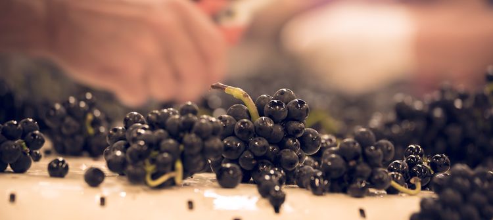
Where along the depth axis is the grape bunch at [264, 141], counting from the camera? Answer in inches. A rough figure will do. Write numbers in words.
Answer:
seventeen inches
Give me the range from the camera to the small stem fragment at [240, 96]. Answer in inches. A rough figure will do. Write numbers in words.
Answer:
seventeen inches
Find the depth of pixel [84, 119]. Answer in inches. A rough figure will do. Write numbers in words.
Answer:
twenty-two inches
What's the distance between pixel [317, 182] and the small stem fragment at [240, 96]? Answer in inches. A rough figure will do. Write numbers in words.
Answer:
three inches
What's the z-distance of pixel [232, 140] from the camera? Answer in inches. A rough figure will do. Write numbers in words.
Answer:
seventeen inches
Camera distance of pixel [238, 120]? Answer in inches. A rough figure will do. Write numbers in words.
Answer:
eighteen inches
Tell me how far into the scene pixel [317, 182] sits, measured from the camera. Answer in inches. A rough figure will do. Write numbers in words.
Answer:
seventeen inches
